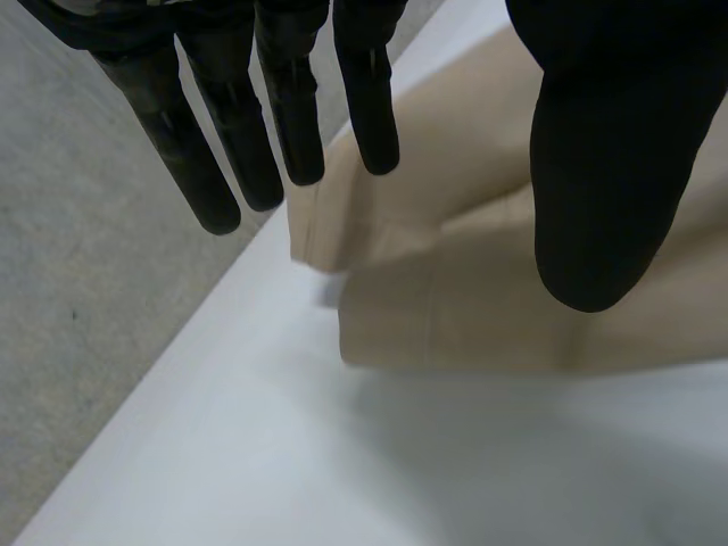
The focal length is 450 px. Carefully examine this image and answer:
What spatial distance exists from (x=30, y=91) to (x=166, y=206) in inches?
6.64

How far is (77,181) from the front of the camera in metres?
0.48

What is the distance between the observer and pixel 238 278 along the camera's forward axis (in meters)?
0.52

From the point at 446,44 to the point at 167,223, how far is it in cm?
45.1

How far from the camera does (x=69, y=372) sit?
1.560ft

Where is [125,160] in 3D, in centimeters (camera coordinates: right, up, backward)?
(-27.1, 13.1, -50.2)

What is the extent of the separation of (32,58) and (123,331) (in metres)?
0.30

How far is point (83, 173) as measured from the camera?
1.573ft

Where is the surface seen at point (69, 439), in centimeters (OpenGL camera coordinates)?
(-31.8, -17.5, -47.6)

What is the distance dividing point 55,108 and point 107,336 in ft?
0.81

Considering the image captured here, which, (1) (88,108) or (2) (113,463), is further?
(1) (88,108)

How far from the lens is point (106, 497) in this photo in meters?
0.38

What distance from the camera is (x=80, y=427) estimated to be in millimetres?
481

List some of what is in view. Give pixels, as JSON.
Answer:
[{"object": "shorts", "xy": [456, 274]}]

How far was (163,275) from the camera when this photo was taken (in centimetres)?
52.5

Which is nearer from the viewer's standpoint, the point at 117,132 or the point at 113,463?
the point at 113,463

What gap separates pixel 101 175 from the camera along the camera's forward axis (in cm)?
49.0
